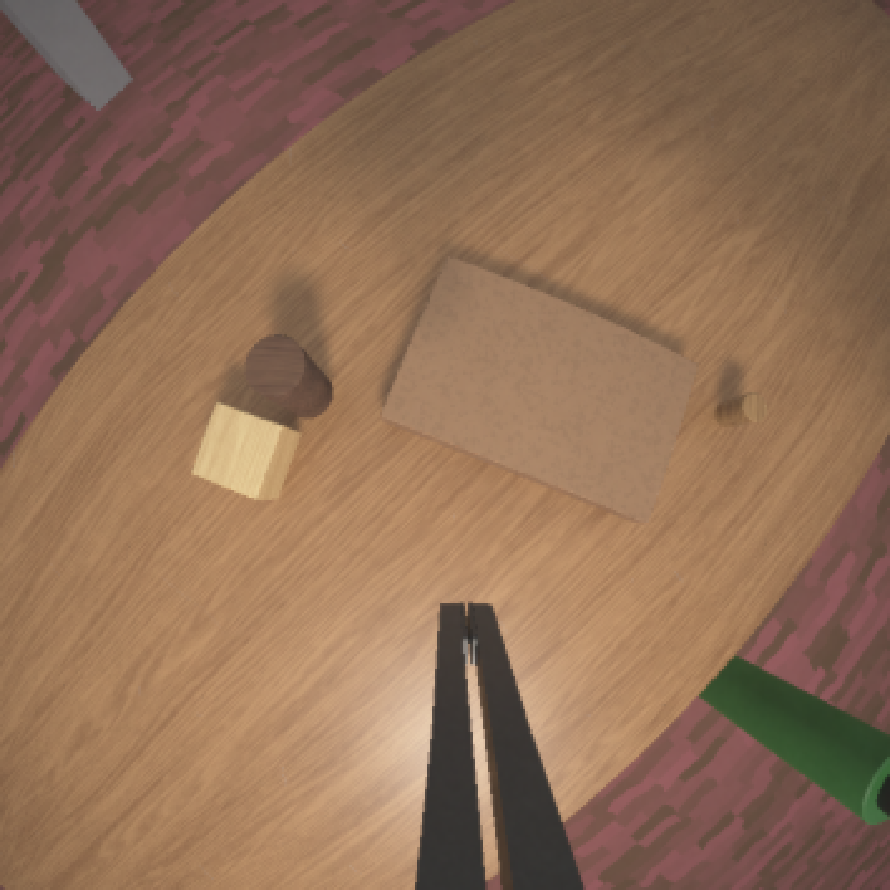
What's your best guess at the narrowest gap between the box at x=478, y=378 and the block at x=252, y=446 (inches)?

About 2 inches.

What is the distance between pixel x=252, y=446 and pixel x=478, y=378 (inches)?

About 6 inches.

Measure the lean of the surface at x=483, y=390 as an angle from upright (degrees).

About 90 deg.

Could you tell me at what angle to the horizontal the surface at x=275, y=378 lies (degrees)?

About 1 deg.

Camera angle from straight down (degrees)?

About 6 deg.

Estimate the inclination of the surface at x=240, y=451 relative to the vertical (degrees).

About 90 deg.

